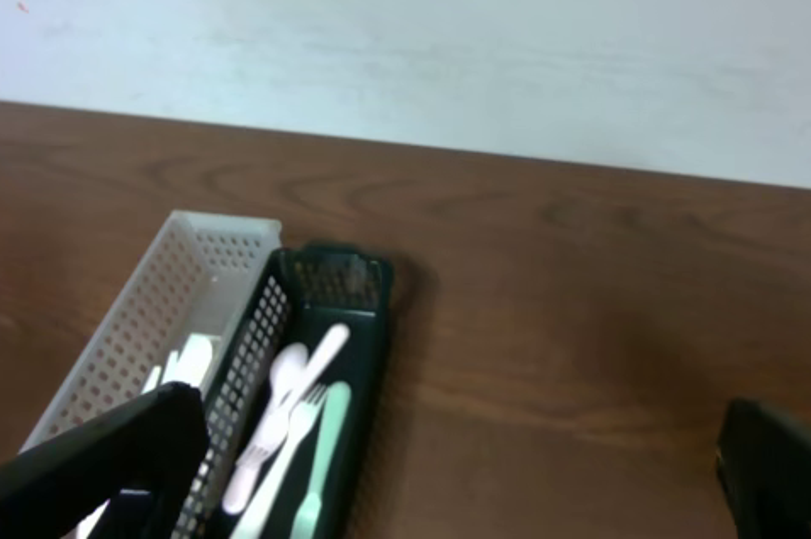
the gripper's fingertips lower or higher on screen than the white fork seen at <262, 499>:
Higher
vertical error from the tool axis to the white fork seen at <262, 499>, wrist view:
Down: 32.9 cm
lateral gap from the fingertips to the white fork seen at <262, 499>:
Left: 16.8 cm
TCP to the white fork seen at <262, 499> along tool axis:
25.5 cm
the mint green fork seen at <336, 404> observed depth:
51.0 cm
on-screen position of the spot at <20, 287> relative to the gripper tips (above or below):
Above
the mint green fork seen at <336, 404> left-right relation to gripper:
Left
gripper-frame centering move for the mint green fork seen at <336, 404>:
Left: 11.5 cm; down: 28.6 cm
